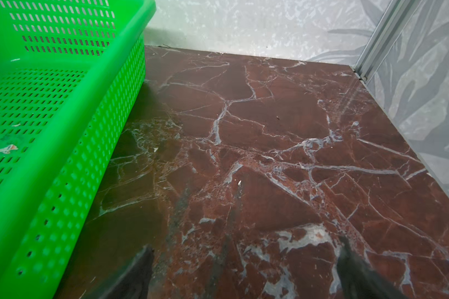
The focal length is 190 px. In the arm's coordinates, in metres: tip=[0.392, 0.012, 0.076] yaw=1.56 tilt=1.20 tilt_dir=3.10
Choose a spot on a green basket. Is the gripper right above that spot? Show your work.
Green basket: pixel (145, 9)
Spot straight below the gripper: (232, 281)
Offset right in the picture ~ -0.109 m
Offset up in the picture ~ 0.222 m
Picture right, in the arm's axes = (cos(yaw), sin(yaw)) = (cos(1.56), sin(1.56)) = (0.011, 1.000)
Picture up, in the arm's axes = (-sin(yaw), cos(yaw)) = (-1.000, 0.011)
Move = offset right * picture right + offset up * picture up = -0.109 * (0.011, 1.000) + 0.222 * (-1.000, 0.011) = (-0.223, -0.107) m
Goal = tip + move = (0.392, 0.012) + (-0.223, -0.107) = (0.169, -0.095) m
Distance to move = sqrt((-0.223)**2 + (-0.107)**2) = 0.247 m
Lined up (within 0.02 m)? 0.247 >= 0.02, so no
